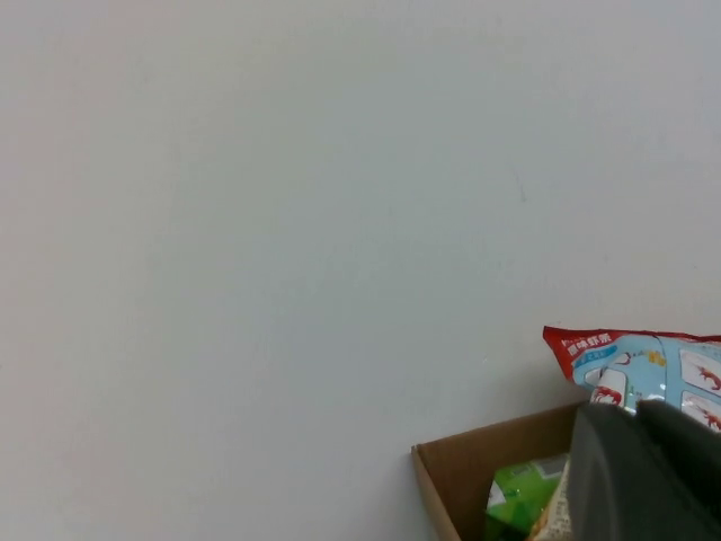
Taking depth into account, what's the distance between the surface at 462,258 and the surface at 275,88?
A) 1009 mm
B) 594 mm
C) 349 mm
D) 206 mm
D) 206 mm
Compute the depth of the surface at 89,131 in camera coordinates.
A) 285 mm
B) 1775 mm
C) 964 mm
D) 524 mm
D) 524 mm
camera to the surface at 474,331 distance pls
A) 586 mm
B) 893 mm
A) 586 mm
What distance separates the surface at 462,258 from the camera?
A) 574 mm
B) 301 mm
A) 574 mm
